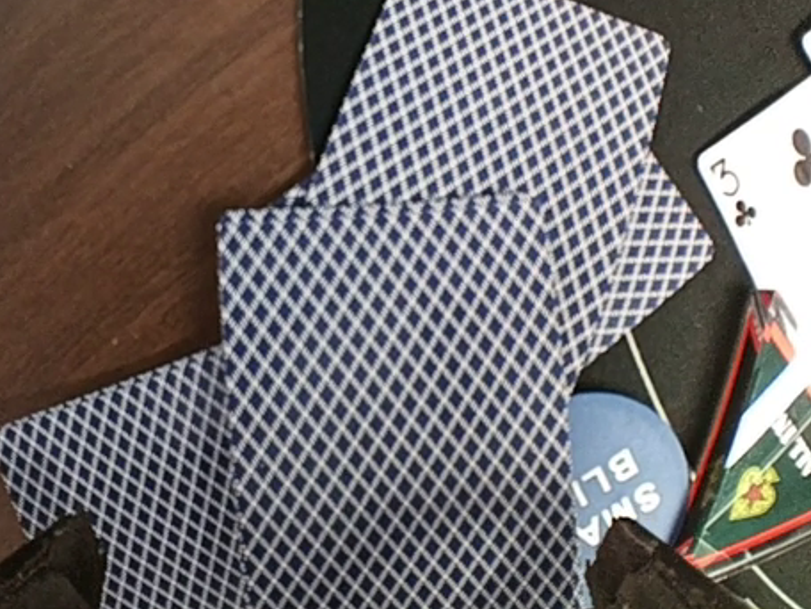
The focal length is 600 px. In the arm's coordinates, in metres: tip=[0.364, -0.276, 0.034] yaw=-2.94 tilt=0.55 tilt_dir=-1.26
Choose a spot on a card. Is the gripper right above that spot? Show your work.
Card: pixel (401, 383)
Where the gripper would land: (348, 546)
Offset right in the image ≈ 0.009 m
Offset up in the image ≈ 0.031 m
Image right, in the arm's axes = (cos(yaw), sin(yaw)) = (cos(-2.94), sin(-2.94)) = (-0.980, -0.200)
Image up, in the arm's axes = (-sin(yaw), cos(yaw)) = (0.200, -0.980)
Move = offset right × image right + offset up × image up = 0.009 × (-0.980, -0.200) + 0.031 × (0.200, -0.980) = (-0.003, -0.032) m
New position = tip + move = (0.364, -0.276) + (-0.003, -0.032) = (0.361, -0.308) m
Distance to move = √((-0.003)² + (-0.032)²) = 0.032 m
Lined up (within 0.02 m)? 0.032 ≥ 0.02, so no
